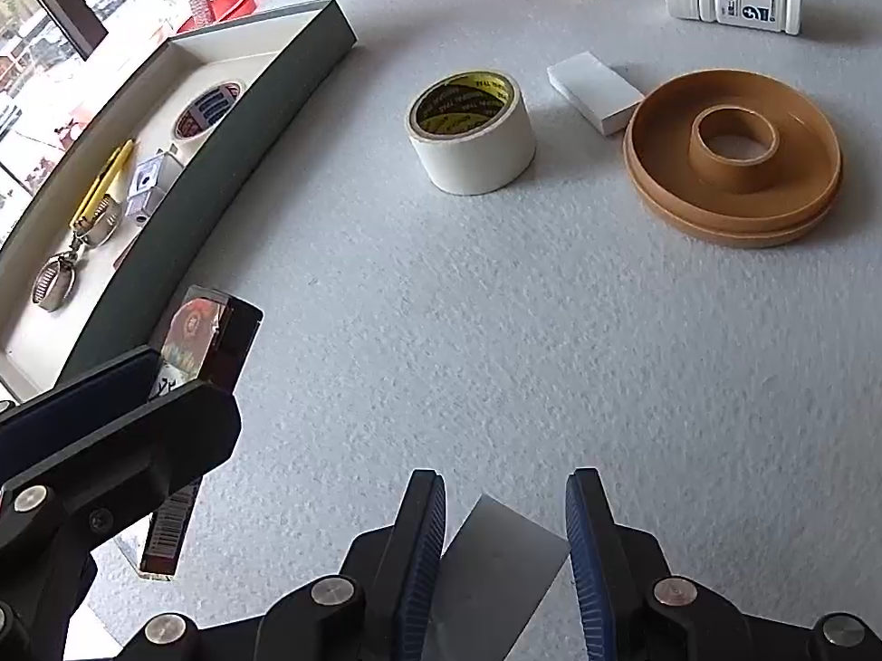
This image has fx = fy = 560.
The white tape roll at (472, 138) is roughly 4.4 cm across.
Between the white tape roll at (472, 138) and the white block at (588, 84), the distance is 6.6 cm.
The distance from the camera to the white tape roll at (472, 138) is 19.2 cm.
